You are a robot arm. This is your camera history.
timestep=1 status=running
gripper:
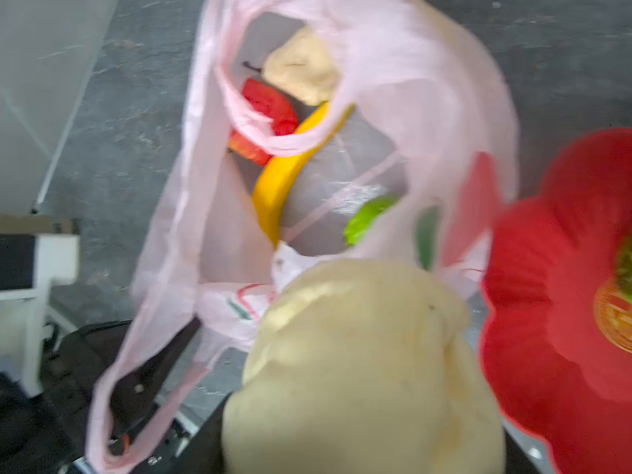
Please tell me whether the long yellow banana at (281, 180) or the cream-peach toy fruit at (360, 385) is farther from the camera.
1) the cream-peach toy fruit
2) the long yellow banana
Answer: 2)
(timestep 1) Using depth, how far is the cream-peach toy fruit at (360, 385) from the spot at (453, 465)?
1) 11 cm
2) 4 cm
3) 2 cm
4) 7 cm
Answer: 3)
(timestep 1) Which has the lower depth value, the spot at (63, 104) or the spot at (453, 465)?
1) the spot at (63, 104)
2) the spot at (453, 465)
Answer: 2)
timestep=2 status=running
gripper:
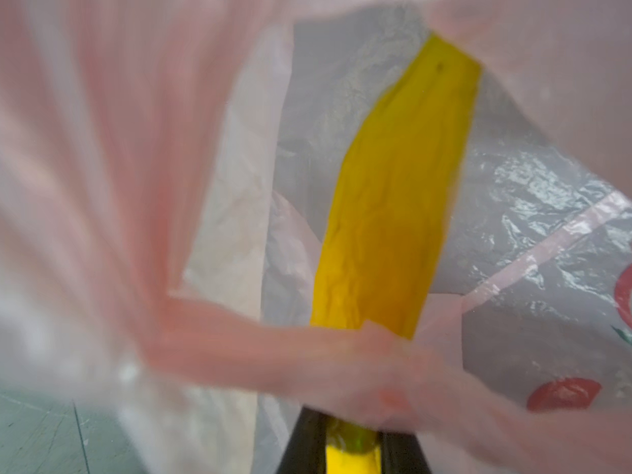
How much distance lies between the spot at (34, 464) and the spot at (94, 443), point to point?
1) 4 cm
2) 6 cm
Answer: 2)
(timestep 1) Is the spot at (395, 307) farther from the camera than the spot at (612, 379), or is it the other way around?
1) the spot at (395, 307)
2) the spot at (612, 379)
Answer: 2)
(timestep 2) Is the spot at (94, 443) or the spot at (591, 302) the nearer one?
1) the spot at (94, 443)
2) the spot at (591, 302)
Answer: 2)
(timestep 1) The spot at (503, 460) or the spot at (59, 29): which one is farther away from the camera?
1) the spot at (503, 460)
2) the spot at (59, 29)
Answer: 2)
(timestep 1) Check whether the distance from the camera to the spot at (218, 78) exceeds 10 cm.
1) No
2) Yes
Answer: 2)
